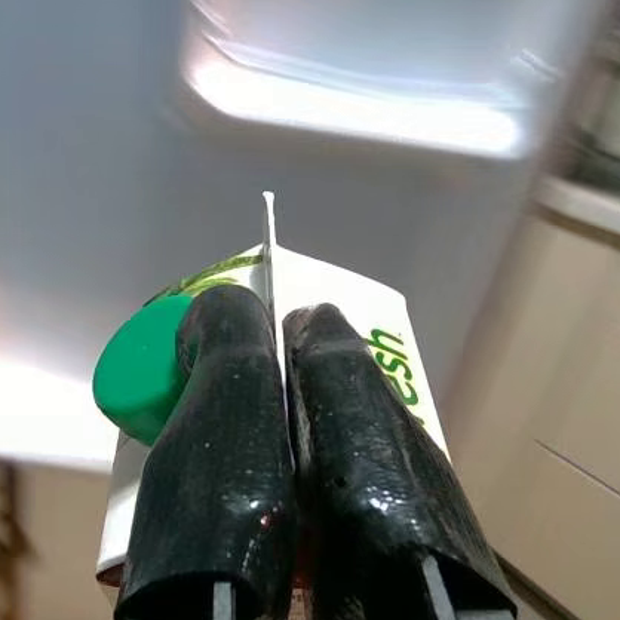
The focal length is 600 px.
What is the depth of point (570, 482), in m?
0.923
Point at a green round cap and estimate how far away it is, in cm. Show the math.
Location: (138, 378)
Endpoints: (116, 422), (181, 294)
Apparent size = √((181 − 116)² + (422 − 294)²) = 144 px
Physical size ≈ 2.7 cm
Distance from the camera = focal length × physical size ÷ apparent size = 600 × 2.7 ÷ 144 = 11.2 cm
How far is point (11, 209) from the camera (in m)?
0.360
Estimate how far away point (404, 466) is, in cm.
6.0
